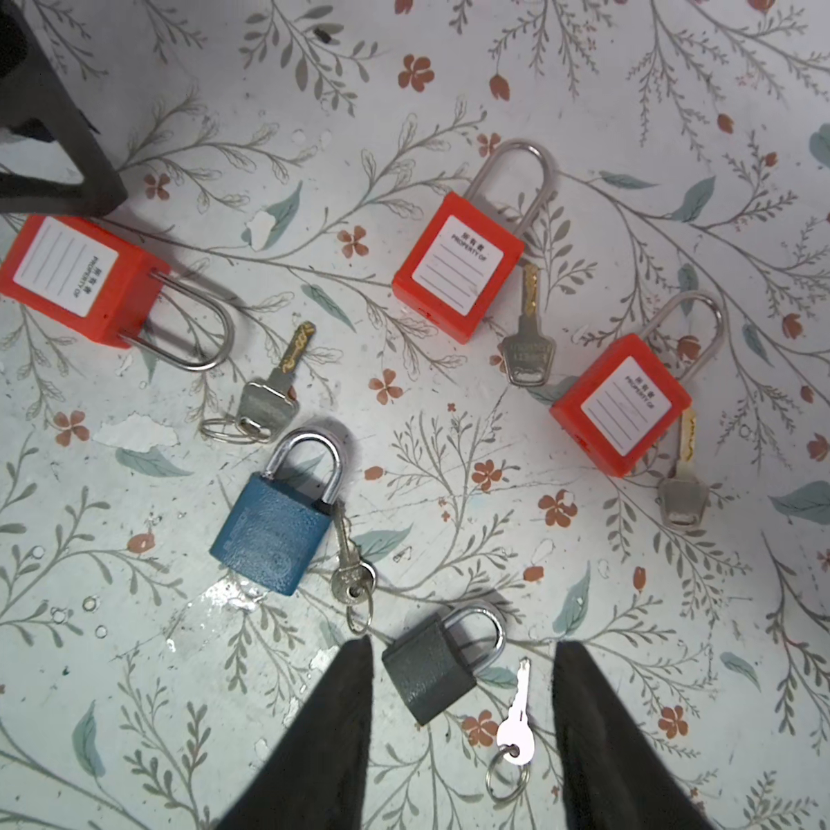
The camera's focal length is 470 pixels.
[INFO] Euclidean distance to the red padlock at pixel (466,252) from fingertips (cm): 15
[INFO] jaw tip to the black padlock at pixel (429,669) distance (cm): 11
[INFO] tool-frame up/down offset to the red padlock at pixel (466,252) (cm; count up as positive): 5
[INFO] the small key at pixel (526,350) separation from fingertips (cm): 14
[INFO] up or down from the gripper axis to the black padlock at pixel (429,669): down
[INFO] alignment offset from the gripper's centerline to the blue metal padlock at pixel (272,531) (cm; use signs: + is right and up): [-8, -4]
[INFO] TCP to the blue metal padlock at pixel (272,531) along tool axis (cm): 8
